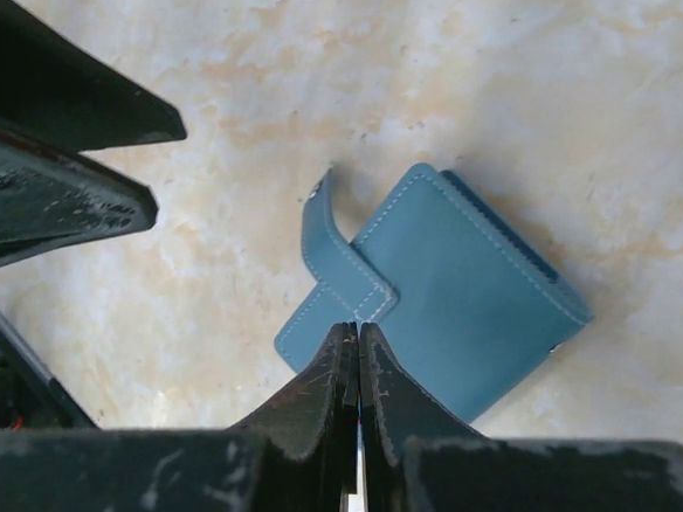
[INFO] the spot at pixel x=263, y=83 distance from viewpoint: 25.4 cm
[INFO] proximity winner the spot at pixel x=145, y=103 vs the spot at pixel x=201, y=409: the spot at pixel x=145, y=103
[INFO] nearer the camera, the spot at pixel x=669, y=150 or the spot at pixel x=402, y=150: the spot at pixel x=669, y=150
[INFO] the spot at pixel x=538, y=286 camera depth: 15.3 cm
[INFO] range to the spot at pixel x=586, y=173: 16.3 cm
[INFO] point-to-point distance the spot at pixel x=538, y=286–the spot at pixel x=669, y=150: 5.8 cm
